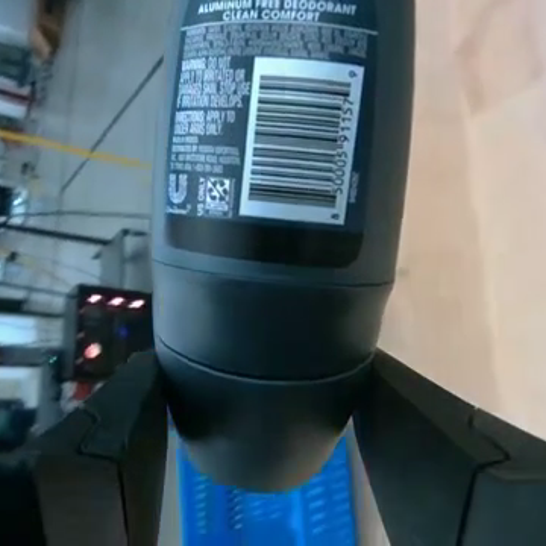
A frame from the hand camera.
[request] distance gripper fingertips→the blue tray located at (231, 516) (meters)?
[reply] 0.352
